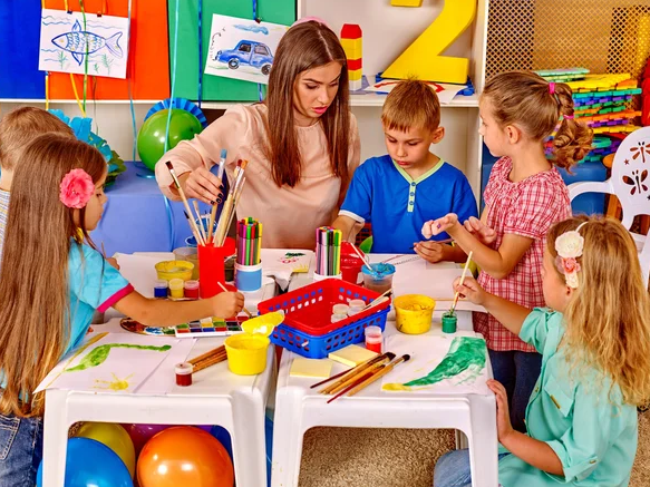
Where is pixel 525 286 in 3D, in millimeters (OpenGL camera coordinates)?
(446, -97, -1811)

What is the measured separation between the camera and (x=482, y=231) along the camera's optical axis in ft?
5.85

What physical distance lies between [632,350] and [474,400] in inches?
12.1

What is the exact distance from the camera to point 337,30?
336 cm

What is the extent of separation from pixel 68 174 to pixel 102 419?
1.42 feet

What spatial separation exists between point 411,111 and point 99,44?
4.69 feet

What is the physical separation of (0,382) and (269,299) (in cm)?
51

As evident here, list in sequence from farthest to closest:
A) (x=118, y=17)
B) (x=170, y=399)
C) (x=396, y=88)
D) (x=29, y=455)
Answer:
(x=118, y=17), (x=396, y=88), (x=29, y=455), (x=170, y=399)

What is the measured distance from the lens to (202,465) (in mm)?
1415

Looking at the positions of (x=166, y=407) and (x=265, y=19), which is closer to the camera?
(x=166, y=407)

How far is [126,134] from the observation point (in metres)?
3.37

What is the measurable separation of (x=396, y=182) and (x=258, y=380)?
96cm

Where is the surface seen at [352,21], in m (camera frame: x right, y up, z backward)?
(0.11, 0.91, -3.34)

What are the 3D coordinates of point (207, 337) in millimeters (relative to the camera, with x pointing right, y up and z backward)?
(-210, -168, -1465)

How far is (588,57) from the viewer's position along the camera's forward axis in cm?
331

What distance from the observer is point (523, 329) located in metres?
1.57

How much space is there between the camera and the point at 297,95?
2133mm

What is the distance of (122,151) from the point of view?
11.2 feet

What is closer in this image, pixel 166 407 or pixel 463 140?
pixel 166 407

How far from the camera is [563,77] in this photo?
3.09 metres

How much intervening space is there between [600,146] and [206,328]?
7.14ft

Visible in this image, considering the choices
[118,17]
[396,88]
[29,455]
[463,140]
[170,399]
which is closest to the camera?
[170,399]

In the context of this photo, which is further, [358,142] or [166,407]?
[358,142]
